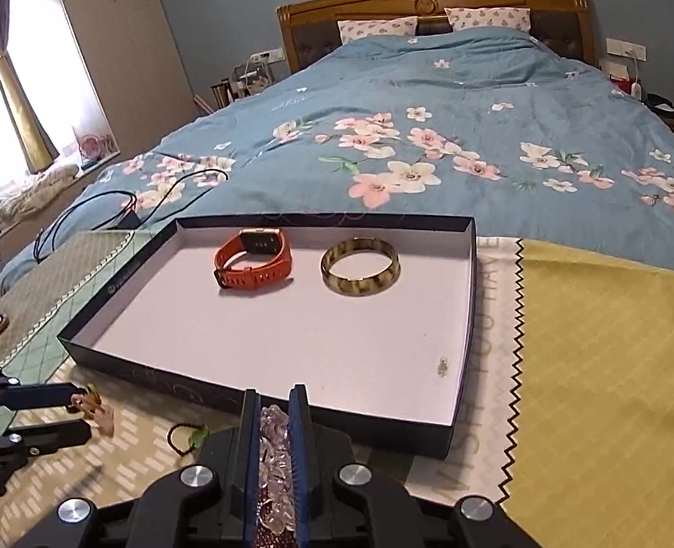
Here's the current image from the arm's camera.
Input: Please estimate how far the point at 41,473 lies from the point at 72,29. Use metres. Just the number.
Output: 2.66
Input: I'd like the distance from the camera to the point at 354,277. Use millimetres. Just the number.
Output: 311
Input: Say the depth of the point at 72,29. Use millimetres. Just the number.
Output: 1699
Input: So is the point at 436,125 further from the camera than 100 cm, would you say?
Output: No.
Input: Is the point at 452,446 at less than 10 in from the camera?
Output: Yes.
